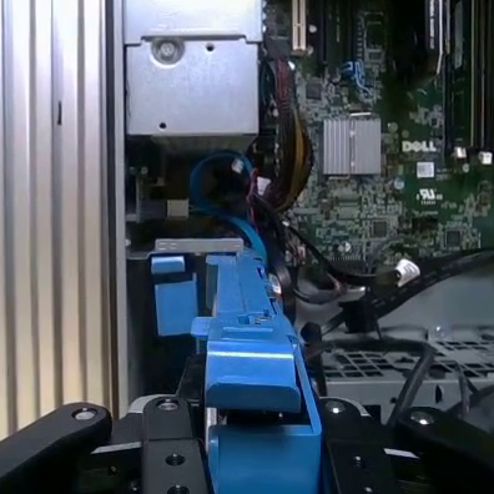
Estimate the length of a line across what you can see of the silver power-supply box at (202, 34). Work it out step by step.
Physical span: about 6.3 cm
Endpoints: (125, 34), (261, 34)
Apparent span = 261 - 125 = 136 px
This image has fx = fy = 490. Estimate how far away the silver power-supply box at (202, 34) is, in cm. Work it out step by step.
Depth = focal length * physical span / apparent span = 490 * 6.3 / 136 = 22.7 cm
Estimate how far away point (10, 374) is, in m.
0.404
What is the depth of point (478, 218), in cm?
38.0
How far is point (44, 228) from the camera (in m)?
0.398
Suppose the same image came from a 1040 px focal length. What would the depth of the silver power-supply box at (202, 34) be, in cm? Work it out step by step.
Depth = focal length * physical span / apparent span = 1040 * 6.3 / 136 = 48.2 cm
